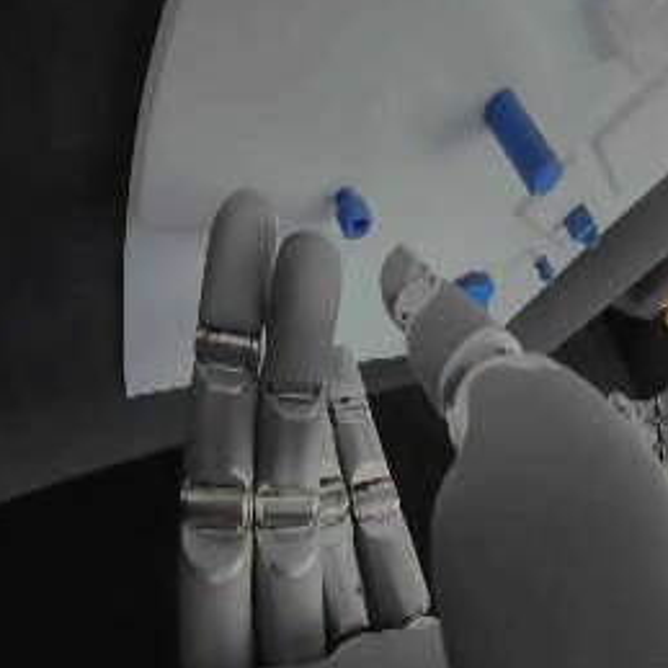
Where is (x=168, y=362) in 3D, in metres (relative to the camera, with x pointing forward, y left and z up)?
(0.193, 0.095, -0.010)

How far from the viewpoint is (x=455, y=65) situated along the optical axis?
4.97 inches

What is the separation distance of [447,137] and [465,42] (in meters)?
0.041

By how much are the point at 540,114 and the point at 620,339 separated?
3.213 meters

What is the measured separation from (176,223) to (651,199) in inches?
17.28

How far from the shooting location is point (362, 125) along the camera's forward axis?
13.9cm

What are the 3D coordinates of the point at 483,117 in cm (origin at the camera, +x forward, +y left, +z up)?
(13.9, -6.1, 8.1)

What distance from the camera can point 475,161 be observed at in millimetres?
173

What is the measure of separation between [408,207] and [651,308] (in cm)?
159.9

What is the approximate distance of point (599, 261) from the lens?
0.375 meters

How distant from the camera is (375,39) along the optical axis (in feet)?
0.368

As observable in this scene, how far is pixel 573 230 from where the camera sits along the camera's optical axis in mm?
227

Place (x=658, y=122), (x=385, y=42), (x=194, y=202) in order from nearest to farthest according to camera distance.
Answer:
(x=385, y=42)
(x=194, y=202)
(x=658, y=122)

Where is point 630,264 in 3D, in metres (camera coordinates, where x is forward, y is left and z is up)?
(0.433, -0.473, 0.119)

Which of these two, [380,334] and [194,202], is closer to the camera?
[194,202]

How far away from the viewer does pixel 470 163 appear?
17.3 cm

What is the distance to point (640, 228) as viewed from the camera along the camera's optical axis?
0.330 meters

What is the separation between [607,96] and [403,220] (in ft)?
0.456

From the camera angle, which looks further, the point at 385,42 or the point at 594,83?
the point at 594,83

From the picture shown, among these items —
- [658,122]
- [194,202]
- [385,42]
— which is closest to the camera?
[385,42]

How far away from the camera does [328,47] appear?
0.362 feet

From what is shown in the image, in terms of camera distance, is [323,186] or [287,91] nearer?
[287,91]

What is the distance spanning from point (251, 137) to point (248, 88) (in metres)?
0.016
